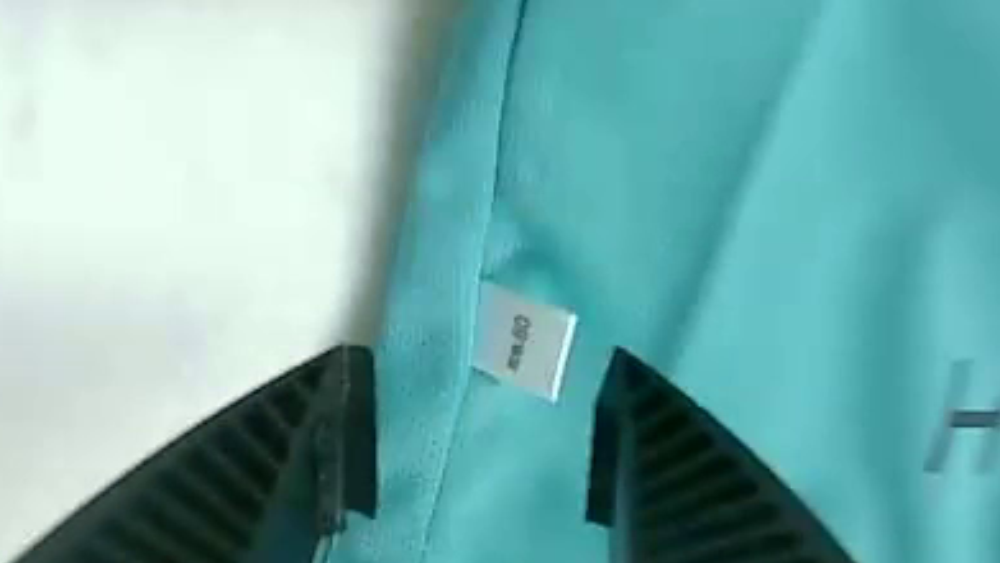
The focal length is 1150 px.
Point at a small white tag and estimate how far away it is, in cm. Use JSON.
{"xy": [525, 346], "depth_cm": 16.8}
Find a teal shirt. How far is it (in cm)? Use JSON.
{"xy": [822, 200], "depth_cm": 16.1}
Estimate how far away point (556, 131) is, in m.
0.157
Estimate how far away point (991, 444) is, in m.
0.179
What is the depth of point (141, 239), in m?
0.179
